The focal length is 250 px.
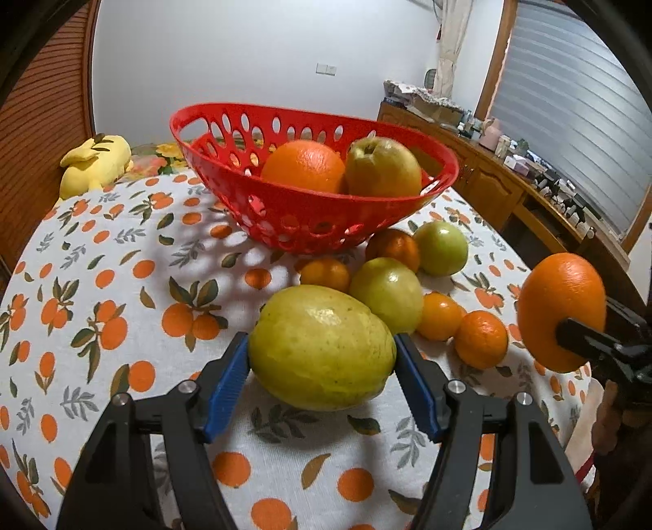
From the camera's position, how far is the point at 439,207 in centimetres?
34.7

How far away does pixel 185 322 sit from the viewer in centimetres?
14.8

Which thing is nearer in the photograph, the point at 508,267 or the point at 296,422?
the point at 296,422

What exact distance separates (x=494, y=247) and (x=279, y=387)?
35.3cm

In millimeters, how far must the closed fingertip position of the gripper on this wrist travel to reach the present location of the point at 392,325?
43

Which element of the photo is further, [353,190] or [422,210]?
[422,210]

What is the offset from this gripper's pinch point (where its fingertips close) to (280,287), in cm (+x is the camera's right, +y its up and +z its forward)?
(-3.3, 2.3, 5.5)

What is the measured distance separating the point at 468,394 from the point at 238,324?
139mm

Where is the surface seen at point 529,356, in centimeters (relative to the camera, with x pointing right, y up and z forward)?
(20.8, -8.6, 17.9)

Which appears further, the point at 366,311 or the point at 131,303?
the point at 131,303

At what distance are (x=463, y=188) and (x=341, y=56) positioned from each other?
4.716 ft

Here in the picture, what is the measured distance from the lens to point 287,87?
5.211 ft

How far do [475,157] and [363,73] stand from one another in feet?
4.07

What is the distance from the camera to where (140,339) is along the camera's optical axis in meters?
0.13

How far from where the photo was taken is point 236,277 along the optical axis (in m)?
0.18

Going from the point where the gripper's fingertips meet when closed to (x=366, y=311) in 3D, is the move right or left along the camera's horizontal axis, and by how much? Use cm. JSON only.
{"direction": "right", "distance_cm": 1.8}

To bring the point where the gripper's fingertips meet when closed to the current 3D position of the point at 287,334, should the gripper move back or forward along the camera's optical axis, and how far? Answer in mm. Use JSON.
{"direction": "back", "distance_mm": 39}

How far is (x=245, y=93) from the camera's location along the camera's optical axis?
1512 mm

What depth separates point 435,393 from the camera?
7.2 cm

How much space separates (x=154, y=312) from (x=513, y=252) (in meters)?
0.46

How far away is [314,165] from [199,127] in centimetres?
200.3

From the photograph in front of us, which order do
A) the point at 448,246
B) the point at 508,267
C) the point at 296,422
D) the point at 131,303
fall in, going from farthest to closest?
1. the point at 508,267
2. the point at 448,246
3. the point at 131,303
4. the point at 296,422

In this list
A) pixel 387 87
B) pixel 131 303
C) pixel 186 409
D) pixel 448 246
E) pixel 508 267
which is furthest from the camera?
pixel 387 87

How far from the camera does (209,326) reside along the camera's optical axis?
15.1cm

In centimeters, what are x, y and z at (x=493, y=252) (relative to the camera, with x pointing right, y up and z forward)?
(23.9, 2.6, 29.5)

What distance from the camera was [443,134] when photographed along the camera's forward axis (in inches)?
54.51

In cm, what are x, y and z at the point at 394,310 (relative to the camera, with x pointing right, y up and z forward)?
(4.1, -2.3, 14.2)
